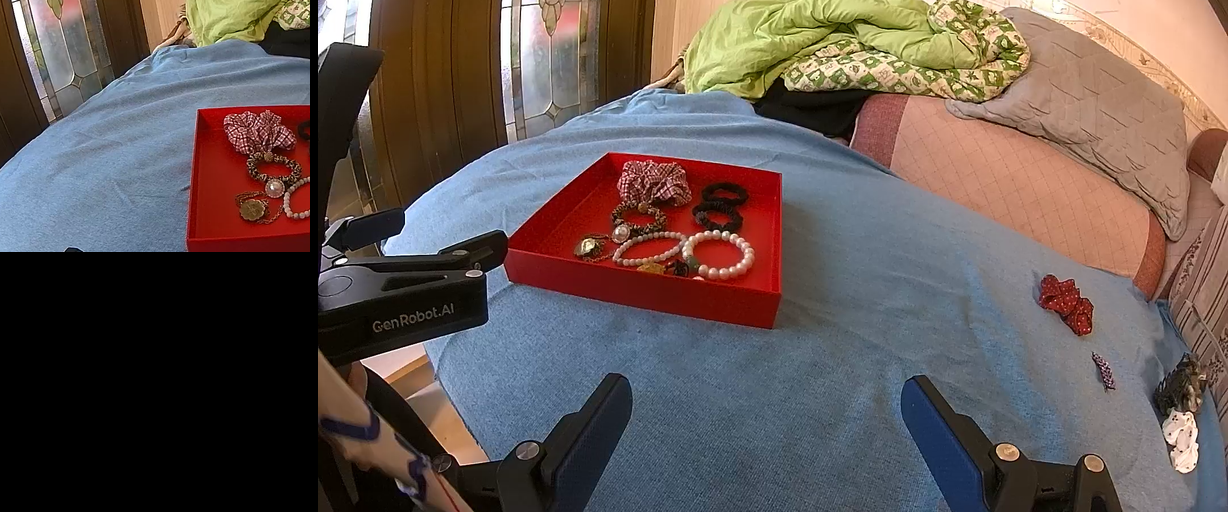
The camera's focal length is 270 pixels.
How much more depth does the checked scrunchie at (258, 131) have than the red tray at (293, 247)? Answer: 14.5 cm.
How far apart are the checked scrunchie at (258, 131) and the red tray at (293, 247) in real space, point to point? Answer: 17.1 cm.
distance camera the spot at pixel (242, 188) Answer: 26.9 cm.
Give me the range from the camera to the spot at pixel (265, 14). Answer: 69.9 cm.
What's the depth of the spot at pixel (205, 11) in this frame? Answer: 76.4 cm.
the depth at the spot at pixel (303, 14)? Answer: 61.9 cm.
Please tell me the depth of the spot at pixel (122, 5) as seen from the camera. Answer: 111.8 cm.
